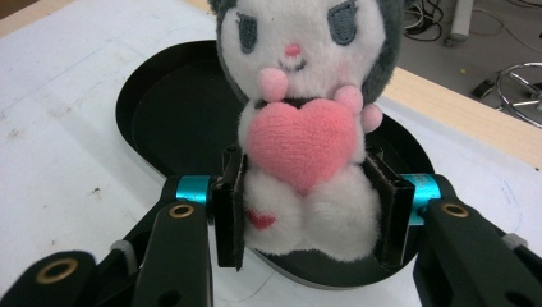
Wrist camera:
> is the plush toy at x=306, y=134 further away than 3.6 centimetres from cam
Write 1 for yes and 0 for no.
1
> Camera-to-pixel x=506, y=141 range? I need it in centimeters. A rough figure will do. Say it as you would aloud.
twenty-seven centimetres
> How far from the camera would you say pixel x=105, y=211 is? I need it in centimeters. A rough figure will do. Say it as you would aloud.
twenty-three centimetres
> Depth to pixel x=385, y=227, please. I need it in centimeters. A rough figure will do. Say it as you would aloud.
eight centimetres
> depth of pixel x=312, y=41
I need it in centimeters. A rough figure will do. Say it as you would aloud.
seven centimetres
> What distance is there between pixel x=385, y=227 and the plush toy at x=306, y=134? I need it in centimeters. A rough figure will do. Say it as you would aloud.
three centimetres
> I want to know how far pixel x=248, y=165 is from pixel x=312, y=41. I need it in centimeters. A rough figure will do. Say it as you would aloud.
four centimetres
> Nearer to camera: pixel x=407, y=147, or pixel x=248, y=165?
pixel x=248, y=165
